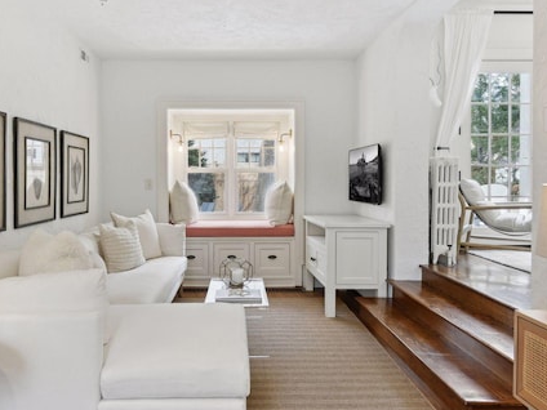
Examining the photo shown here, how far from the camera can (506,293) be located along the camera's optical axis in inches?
122

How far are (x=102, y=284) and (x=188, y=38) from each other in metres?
2.89

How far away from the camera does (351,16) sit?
3.72 m

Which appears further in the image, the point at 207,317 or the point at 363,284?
the point at 363,284

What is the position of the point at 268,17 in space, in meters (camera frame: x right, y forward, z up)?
(-0.04, 3.61, 1.54)

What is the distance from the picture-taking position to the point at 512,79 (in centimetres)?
492

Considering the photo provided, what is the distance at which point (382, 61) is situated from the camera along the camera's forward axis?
4185 mm

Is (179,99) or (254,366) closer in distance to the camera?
(254,366)

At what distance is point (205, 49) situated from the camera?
446 centimetres

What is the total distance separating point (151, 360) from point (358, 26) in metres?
3.33

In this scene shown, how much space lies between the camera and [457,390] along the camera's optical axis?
2433mm

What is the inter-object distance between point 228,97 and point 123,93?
1.20 m

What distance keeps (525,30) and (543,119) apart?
10.8 feet

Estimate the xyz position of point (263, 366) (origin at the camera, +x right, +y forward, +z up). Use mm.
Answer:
(-74, 3006, -1057)

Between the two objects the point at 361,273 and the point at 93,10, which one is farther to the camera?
the point at 361,273

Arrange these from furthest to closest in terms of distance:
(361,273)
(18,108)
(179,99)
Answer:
1. (179,99)
2. (361,273)
3. (18,108)

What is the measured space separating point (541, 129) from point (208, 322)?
1809 mm

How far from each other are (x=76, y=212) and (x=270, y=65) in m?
2.63

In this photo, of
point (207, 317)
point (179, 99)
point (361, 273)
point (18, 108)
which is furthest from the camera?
point (179, 99)

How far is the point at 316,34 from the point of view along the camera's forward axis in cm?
412

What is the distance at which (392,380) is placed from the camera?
2890 millimetres

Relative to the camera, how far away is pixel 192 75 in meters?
4.89

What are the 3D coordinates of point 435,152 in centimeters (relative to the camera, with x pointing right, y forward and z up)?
(152, 442, 50)
